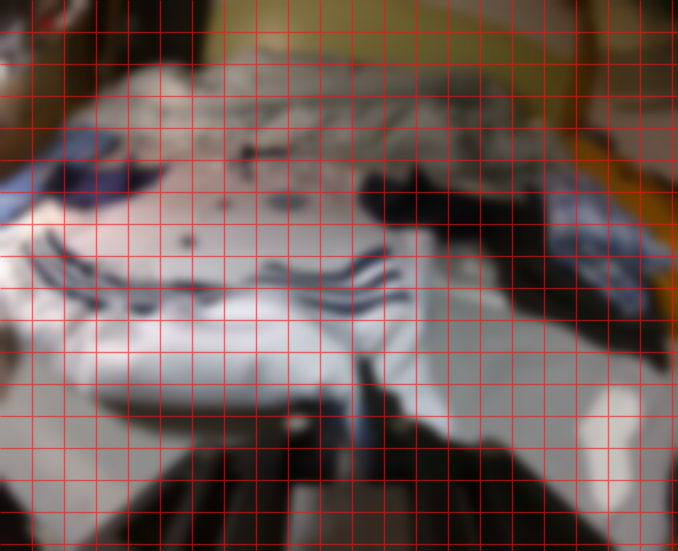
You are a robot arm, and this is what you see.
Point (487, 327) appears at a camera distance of 10.2 in.
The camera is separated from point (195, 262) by 11.4 in.
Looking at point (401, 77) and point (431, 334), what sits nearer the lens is point (431, 334).
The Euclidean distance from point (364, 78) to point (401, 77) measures 4.2 in.
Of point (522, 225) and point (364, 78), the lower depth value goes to point (522, 225).
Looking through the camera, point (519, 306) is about 10.9 in away.
